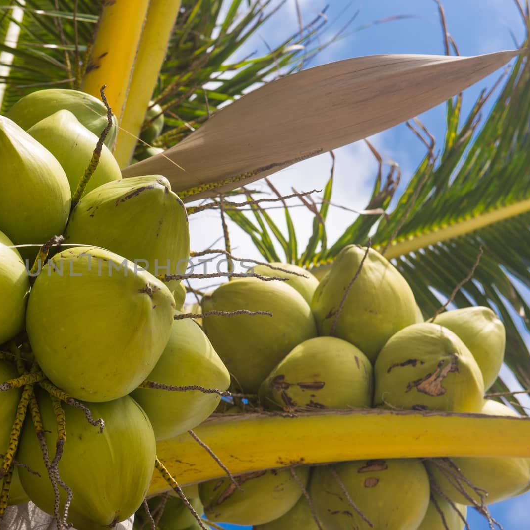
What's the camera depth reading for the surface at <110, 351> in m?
1.36 meters
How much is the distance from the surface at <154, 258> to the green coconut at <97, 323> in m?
0.19 meters
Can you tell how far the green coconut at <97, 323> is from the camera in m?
1.35 meters
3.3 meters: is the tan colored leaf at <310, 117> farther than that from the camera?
no
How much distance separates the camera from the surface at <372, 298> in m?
2.14 meters
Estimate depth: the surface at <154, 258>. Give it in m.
1.51 meters
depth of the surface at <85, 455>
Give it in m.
1.42 meters
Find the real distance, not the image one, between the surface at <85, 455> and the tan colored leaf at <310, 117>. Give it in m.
0.70 meters
